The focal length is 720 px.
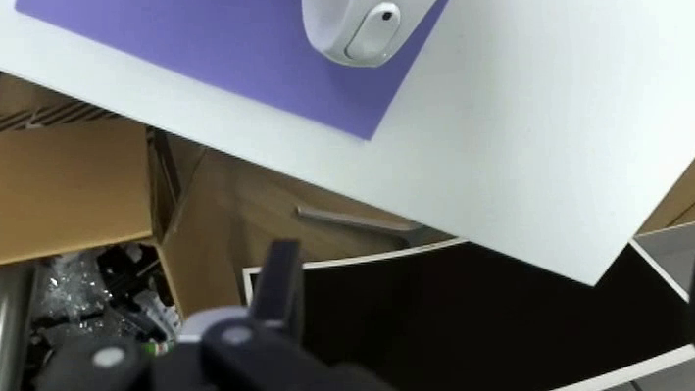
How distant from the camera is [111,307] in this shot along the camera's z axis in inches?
39.70

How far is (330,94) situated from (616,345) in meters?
0.866

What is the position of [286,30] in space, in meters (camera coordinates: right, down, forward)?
(-0.041, -0.113, 0.492)

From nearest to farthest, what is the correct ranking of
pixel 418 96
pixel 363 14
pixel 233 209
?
pixel 363 14 → pixel 418 96 → pixel 233 209

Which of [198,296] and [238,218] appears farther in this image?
[238,218]

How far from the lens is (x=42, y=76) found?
0.473 m

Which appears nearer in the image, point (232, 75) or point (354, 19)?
point (354, 19)

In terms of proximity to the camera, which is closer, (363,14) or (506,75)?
(363,14)

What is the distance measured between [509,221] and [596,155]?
9.3 cm

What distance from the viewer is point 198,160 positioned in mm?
1067

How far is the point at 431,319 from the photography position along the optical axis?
50.25 inches

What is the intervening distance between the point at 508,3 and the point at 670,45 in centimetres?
15.2

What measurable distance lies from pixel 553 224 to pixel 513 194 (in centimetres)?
5.7

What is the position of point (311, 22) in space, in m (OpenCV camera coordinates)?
(-0.019, -0.091, 0.379)

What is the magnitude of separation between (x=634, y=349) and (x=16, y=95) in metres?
1.091

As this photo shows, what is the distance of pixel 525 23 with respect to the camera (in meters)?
0.535

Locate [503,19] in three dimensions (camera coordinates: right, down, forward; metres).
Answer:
(0.115, -0.131, 0.528)

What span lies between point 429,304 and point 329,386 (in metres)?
1.236

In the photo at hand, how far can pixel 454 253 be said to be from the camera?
1426 millimetres

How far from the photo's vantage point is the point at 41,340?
956 millimetres

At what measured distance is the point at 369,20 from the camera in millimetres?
319

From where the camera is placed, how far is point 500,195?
23.99 inches

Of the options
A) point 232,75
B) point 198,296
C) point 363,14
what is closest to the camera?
point 363,14
